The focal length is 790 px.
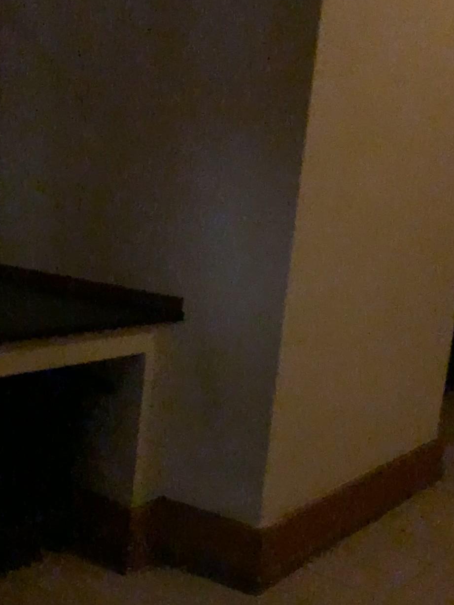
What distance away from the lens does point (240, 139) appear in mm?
2570

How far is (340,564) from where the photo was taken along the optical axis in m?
2.89

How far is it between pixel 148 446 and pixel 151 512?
0.80 ft

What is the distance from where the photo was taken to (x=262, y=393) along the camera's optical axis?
2620 mm

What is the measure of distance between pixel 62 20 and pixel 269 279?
4.01 feet

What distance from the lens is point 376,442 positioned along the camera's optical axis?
3.41 metres

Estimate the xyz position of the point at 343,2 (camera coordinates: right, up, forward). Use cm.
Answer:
(38, 97, 256)

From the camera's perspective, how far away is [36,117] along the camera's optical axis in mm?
2934

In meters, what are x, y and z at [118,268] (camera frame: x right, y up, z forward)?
(-0.39, 0.12, 2.84)

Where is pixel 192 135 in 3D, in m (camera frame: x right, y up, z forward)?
(-0.12, 0.56, 2.65)

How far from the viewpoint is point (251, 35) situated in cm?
252

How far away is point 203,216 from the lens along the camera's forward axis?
2657mm

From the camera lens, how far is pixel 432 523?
3.37 meters

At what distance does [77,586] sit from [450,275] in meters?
2.29

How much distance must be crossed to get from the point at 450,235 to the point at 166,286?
5.37 feet

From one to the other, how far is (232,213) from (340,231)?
1.38ft

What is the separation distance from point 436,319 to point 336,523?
1119mm

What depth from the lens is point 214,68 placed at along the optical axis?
259cm
